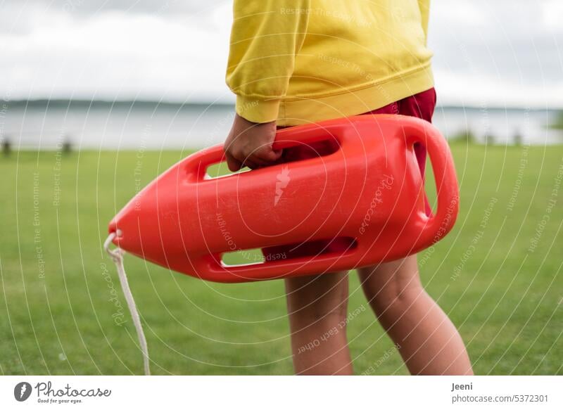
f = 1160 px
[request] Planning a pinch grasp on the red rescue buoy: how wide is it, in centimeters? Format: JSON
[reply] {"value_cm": 28}
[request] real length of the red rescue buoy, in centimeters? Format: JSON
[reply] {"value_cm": 67}
